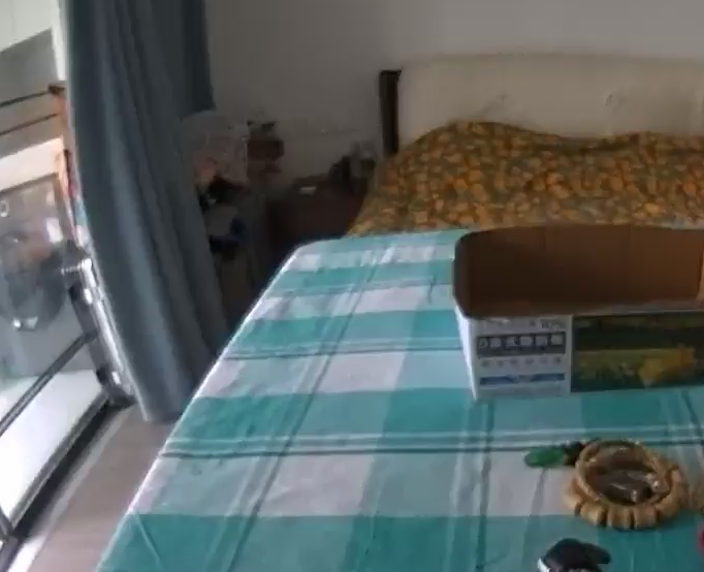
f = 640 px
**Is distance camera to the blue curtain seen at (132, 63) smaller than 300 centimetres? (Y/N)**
Y.

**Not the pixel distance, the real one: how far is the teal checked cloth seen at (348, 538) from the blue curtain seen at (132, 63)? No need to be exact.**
About 188 centimetres.

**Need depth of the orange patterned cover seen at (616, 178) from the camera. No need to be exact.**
It's about 218 centimetres away.

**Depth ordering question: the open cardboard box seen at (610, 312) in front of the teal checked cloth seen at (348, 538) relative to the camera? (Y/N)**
N.

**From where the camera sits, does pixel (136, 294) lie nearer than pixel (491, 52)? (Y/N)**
Y.

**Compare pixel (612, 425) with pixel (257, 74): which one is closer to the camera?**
Pixel (612, 425) sits closer.

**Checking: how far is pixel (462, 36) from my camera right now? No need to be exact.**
The depth is 258 centimetres.

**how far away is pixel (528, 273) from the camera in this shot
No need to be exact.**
It's roughly 70 centimetres from the lens.

